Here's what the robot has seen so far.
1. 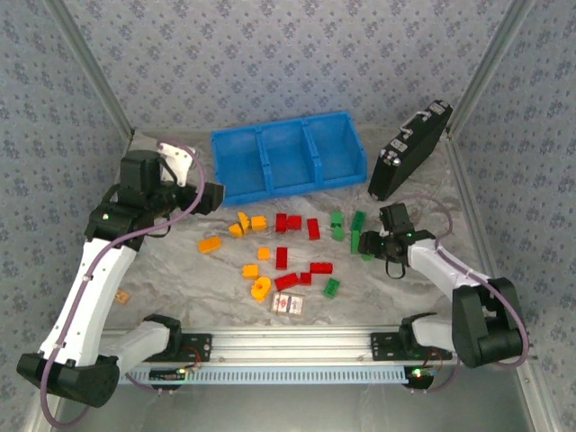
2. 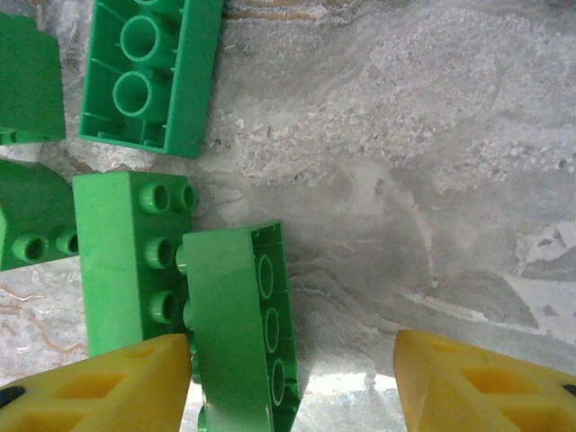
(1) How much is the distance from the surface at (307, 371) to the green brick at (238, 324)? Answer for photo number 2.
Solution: 4.3 cm
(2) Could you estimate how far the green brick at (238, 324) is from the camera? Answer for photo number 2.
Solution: 9.0 cm
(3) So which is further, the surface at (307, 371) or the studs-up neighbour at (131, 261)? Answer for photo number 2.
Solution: the surface at (307, 371)
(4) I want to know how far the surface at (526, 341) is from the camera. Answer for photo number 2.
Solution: 10.3 cm
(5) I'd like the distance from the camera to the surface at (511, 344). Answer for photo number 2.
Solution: 10.4 cm
